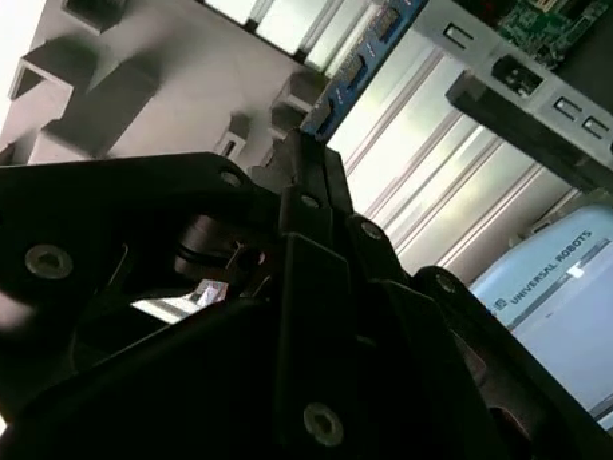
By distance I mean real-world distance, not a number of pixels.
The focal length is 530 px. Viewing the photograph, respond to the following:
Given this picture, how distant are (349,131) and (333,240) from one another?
27.9 cm

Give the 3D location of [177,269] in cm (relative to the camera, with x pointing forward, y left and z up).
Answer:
(11.1, 2.7, -0.8)

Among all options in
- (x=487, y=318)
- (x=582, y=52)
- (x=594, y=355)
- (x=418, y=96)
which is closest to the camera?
(x=487, y=318)

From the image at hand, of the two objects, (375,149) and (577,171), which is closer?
(577,171)

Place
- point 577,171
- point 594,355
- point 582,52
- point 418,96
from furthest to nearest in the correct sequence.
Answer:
point 594,355 → point 418,96 → point 582,52 → point 577,171

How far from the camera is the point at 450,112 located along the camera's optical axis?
0.388m

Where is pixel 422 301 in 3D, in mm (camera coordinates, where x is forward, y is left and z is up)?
(104, -22, -14)

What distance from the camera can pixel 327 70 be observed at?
37.0 centimetres

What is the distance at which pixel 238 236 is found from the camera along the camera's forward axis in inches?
4.41

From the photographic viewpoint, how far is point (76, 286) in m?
0.073

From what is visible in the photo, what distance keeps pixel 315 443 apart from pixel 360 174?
0.358m

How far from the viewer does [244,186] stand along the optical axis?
0.378 ft

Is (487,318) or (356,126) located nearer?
(487,318)

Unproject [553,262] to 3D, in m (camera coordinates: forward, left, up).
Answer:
(0.410, -0.184, -0.024)

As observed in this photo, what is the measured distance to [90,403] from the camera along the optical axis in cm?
6.2

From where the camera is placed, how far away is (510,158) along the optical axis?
1.335ft

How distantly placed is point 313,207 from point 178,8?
273 millimetres

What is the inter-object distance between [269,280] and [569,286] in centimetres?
39.5

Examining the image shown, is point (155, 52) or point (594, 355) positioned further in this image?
point (594, 355)

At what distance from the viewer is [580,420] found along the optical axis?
0.103m

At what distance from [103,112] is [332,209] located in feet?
0.673

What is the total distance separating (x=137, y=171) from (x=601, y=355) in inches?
19.95

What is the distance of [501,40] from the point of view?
194mm
